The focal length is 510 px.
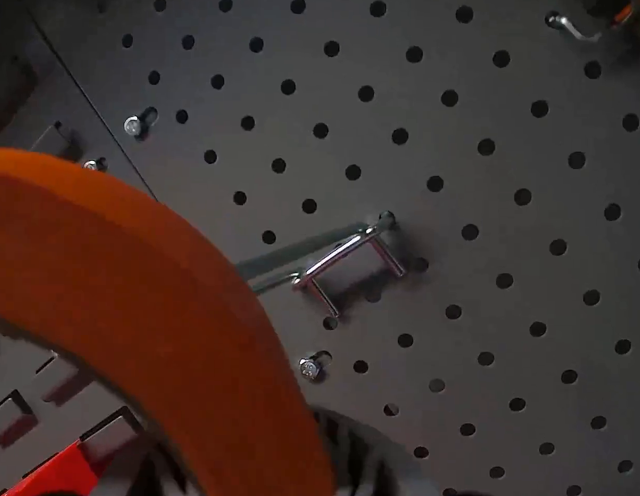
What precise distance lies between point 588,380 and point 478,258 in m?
0.071

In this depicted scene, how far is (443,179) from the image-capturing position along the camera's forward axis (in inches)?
8.69

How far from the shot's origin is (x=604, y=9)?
0.175 meters

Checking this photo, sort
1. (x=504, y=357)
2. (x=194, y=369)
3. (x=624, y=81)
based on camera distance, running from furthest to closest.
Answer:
(x=504, y=357), (x=624, y=81), (x=194, y=369)

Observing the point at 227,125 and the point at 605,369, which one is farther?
the point at 227,125

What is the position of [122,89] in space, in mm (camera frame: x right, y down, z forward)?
(-101, -83, 252)

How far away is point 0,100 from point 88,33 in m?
0.073

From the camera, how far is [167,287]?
0.062m

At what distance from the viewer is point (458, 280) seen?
0.738 feet

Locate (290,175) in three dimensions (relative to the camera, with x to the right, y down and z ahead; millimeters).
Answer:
(-13, -34, 237)

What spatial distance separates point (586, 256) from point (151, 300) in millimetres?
198

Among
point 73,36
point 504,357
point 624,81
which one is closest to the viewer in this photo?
point 624,81

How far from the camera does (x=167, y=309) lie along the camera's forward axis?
0.063 metres

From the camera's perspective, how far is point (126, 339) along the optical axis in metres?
0.063

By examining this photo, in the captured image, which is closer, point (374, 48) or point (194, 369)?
point (194, 369)

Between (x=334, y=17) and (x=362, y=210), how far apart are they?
8.6cm

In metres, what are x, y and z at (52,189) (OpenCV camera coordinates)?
(-0.033, -0.007, 0.059)

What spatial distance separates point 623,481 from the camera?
8.57 inches

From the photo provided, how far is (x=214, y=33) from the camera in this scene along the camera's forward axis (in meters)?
0.237

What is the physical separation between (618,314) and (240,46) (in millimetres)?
203

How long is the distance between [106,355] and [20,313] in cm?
1.2

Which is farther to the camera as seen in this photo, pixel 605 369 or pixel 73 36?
pixel 73 36

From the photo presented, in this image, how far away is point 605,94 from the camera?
0.655 feet
